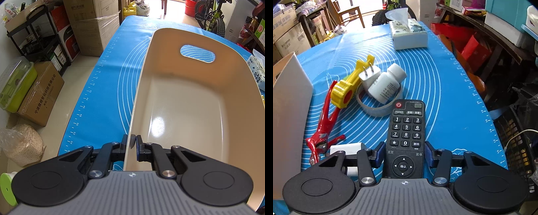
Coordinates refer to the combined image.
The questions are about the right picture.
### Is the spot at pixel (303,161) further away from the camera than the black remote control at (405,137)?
Yes.

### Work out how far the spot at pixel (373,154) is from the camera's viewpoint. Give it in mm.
It's roughly 101 millimetres from the lens.

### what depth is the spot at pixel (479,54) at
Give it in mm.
I'd say 577 millimetres.

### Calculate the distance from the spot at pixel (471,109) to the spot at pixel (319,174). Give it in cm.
22.6 centimetres or so.

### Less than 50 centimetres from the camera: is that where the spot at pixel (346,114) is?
Yes.

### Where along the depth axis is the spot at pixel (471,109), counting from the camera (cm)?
Approximately 19.7 centimetres.

